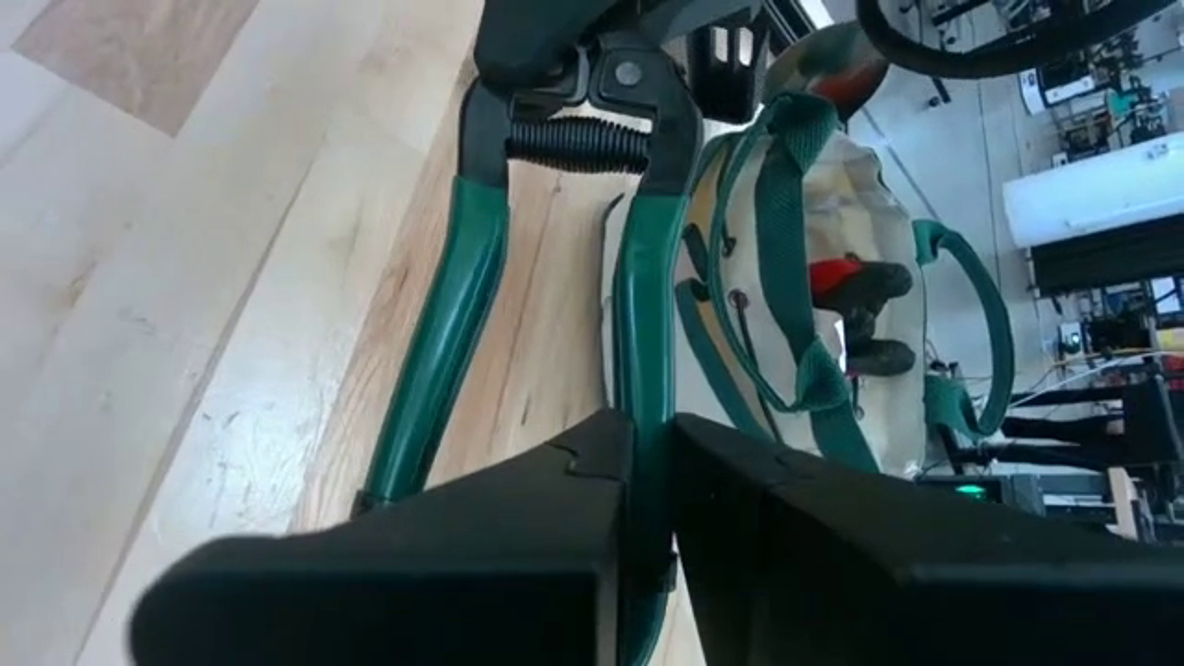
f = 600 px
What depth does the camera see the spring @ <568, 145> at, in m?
About 0.102 metres.
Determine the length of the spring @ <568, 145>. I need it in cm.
About 2.3 centimetres.
